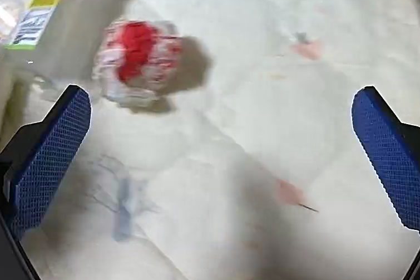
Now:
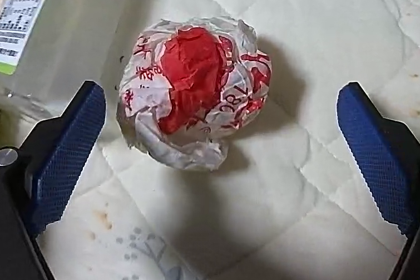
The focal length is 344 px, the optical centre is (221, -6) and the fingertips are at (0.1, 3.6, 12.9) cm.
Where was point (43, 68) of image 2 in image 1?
[48, 58]
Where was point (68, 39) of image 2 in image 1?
[64, 42]
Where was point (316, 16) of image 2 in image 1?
[221, 23]
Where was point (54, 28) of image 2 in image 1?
[56, 33]
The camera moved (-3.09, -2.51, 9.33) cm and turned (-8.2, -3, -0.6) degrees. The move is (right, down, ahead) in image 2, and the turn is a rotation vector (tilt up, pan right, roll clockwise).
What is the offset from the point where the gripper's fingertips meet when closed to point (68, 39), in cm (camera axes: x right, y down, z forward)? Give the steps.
In image 1: (64, 42)
Lens distortion: significant, but it mostly cancels in the depth
Without the rotation = (64, 42) rotated by (8.2, 3, 0.6) degrees = (86, -10)
Shift in y = -10 − 39 = -49 px
Pixels from centre = -10 − (-6) = -4 px
Depth = (focal length × move down − pixels from centre × move ahead) ÷ shift = (344 × (-2.51) − (-4) × 9.33) ÷ (-49) = (-863.44 − (-37.32)) ÷ (-49) = -826.12 ÷ (-49) = 16.9 cm
Right of the camera ≈ -8.1 cm
Down from the camera ≈ 2.4 cm
From the fingertips = (right, down, depth) − fingertips = (-8.1, 2.4, 16.9) − (0.1, 3.6, 12.9) = (-8.2, -1.2, 4.0) cm
If I closed now, would that point be between the fingertips? no
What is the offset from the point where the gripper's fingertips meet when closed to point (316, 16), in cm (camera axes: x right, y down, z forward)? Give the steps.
In image 1: (221, 23)
Lens distortion: small
Without the rotation = (221, 23) rotated by (8.2, 3, 0.6) degrees = (239, -26)
Shift in x = 239 − 316 = -77 px
Pixels from centre = 239 − 221 = 18 px
Depth = (focal length × move right − pixels from centre × move ahead) ÷ shift = (344 × (-3.09) − 18 × 9.33) ÷ (-77) = (-1062.96 − 167.94) ÷ (-77) = -1230.9 ÷ (-77) = 16.0 cm
Right of the camera ≈ 4.6 cm
Down from the camera ≈ 1.1 cm
From the fingertips = (right, down, depth) − fingertips = (4.6, 1.1, 16.0) − (0.1, 3.6, 12.9) = (4.5, -2.5, 3.1) cm
If I closed now, would that point be between the fingertips? no
